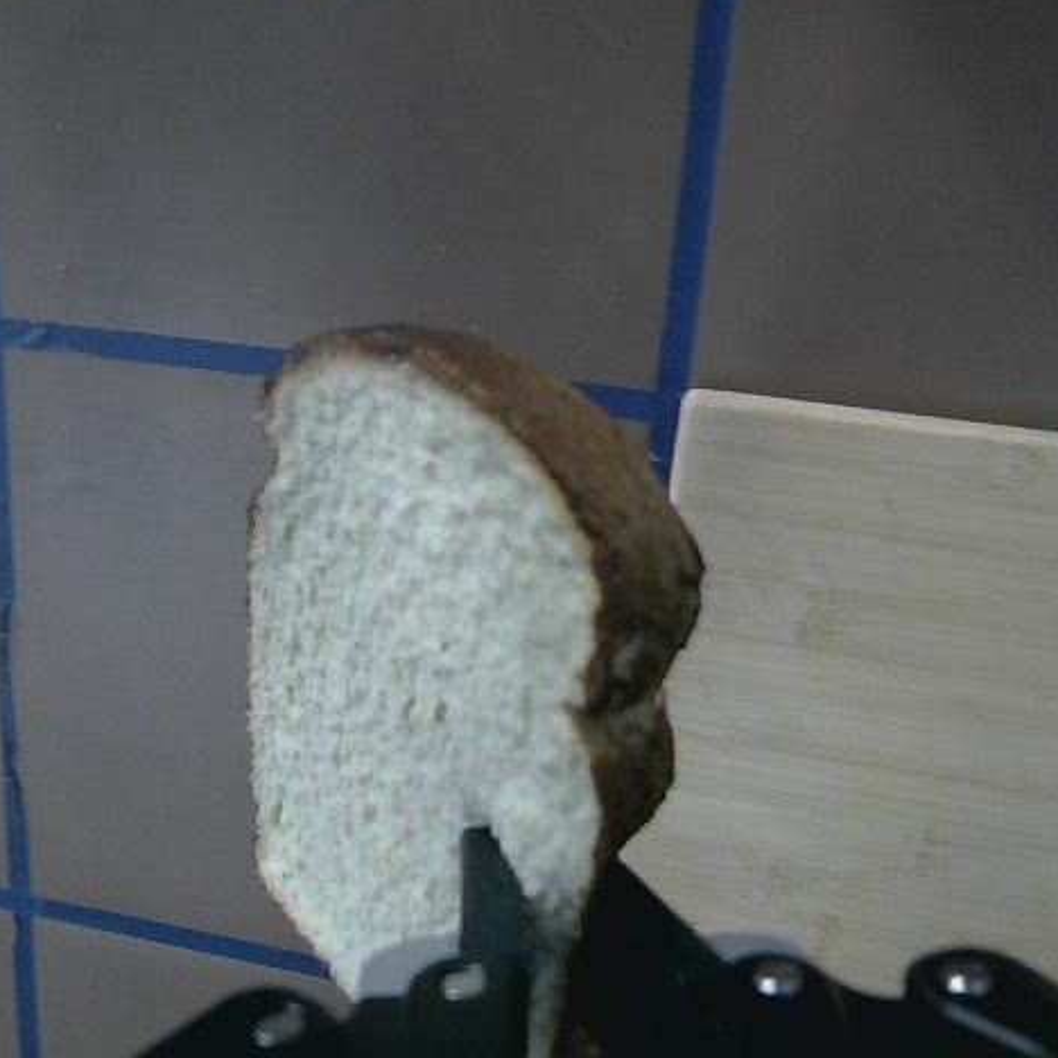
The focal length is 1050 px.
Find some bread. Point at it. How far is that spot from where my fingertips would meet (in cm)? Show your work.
Where the fingertips would meet: at (545, 894), depth: about 16.0 cm
Bread: at (417, 652), depth: about 14.8 cm
Forward = object depth - fingertip depth = 14.8 - 16.0 = -1.2 cm
Right of the fingertips: about -1.9 cm
Down from the fingertips: about -3.8 cm
Straight-line distance = sqrt(forward^2 + right^2 + down^2) = sqrt((-1.2)^2 + (-1.9)^2 + (-3.8)^2) = 4.4 cm
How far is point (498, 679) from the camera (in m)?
0.136
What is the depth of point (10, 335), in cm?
36.6
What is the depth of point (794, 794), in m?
0.337
